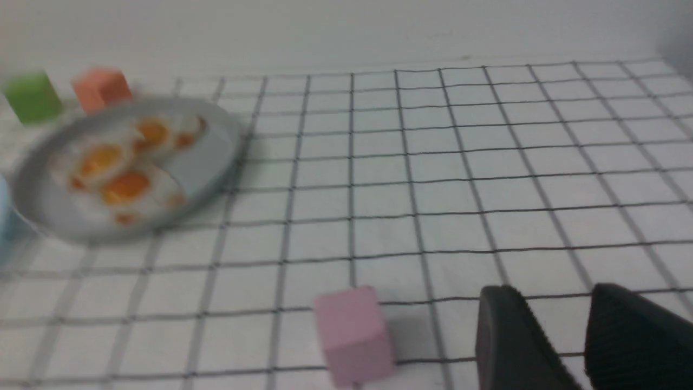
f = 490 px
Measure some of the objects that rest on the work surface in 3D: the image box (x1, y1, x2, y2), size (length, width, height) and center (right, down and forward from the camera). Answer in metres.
pink block: [314, 287, 395, 387], [0.034, 0.034, 0.037], [0.004, 0.078, 0.263] m

